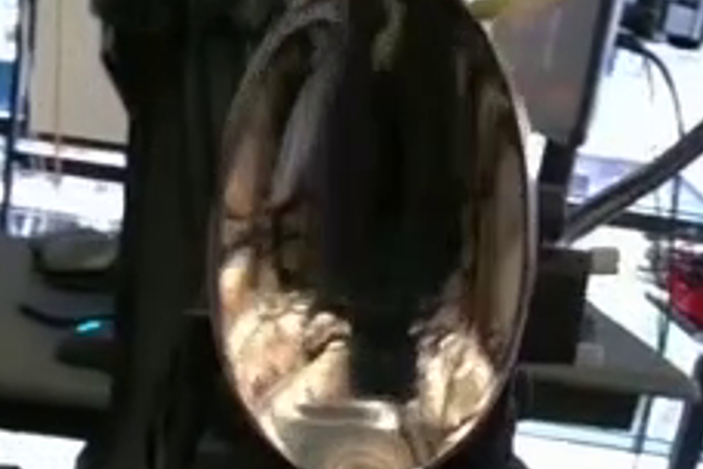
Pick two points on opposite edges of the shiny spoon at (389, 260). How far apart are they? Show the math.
Physical size ≈ 3.8 cm
Endpoints: (214, 260), (534, 260)
Apparent size = 534 − 214 = 320 px
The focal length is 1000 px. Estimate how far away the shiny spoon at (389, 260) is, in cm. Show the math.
Depth = focal length × physical size ÷ apparent size = 1000 × 3.8 ÷ 320 = 11.9 cm
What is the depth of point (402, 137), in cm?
11.9
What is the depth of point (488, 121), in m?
0.118
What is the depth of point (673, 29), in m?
1.101
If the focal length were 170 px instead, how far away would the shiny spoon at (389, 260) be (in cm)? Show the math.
Depth = focal length × physical size ÷ apparent size = 170 × 3.8 ÷ 320 = 2.0 cm
